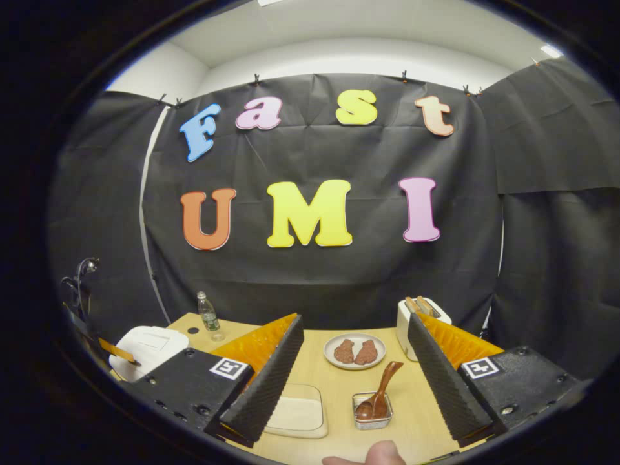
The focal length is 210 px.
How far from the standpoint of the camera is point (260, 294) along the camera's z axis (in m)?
0.89

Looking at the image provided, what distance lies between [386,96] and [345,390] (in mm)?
1435

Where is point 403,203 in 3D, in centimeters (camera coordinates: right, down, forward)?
(39.4, -14.6, 81.9)

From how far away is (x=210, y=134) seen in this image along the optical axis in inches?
34.75

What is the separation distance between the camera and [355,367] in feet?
1.55

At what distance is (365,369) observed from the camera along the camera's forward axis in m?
0.47

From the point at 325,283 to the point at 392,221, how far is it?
41.3cm

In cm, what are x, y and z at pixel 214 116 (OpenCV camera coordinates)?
(-56.8, -70.6, 87.9)

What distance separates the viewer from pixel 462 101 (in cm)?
75.8

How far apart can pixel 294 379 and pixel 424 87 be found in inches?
66.33

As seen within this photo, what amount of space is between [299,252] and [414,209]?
1.756 ft

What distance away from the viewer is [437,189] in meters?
0.79

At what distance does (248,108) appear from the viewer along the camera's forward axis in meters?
0.88

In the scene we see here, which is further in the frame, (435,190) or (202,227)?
(202,227)

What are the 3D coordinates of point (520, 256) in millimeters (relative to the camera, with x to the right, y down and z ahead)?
(932, 119, 562)

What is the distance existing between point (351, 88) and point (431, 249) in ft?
3.44

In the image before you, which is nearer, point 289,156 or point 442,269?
point 442,269

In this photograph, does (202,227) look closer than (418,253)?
No

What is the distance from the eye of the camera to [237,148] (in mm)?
903

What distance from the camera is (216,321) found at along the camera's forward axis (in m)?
0.66

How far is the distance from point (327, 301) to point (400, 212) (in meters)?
0.54
